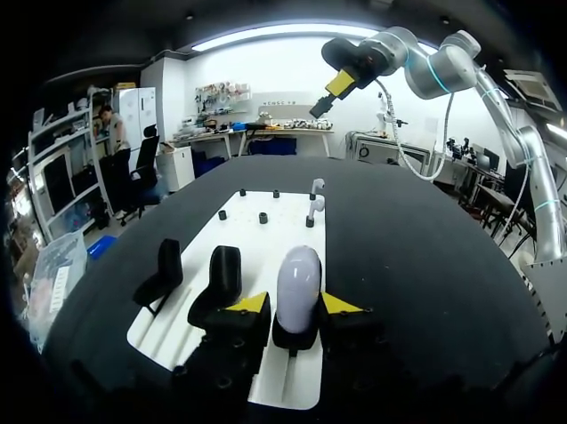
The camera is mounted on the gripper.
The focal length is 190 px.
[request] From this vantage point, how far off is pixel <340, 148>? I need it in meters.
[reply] 2.728 meters.
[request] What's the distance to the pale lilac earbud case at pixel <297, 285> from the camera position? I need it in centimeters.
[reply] 9.4 centimeters.
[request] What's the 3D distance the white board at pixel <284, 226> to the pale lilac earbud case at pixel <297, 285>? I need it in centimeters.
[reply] 14.5 centimeters.
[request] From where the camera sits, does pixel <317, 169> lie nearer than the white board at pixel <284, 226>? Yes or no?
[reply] No.
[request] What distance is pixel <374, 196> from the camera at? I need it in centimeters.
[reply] 34.6 centimeters.
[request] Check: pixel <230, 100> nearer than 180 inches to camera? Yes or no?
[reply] Yes.
